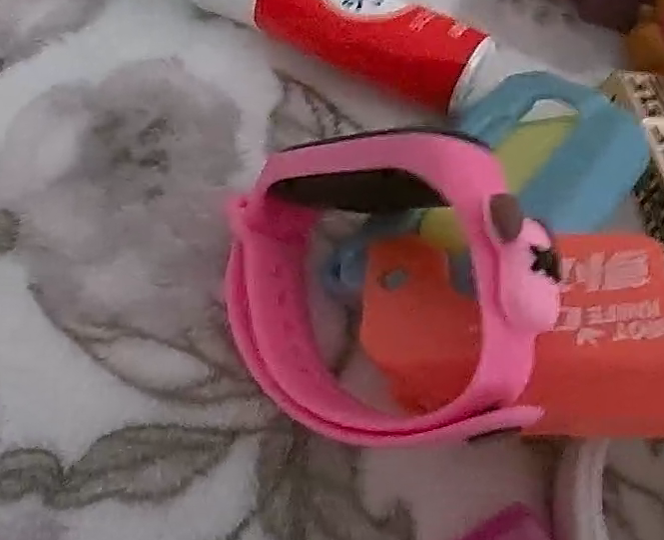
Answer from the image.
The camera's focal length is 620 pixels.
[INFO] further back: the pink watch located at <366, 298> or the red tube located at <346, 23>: the red tube
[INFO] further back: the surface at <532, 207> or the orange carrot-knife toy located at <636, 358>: the surface at <532, 207>
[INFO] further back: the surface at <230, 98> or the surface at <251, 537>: the surface at <230, 98>
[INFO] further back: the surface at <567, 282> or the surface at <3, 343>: the surface at <3, 343>
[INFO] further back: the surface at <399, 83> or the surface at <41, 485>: the surface at <399, 83>
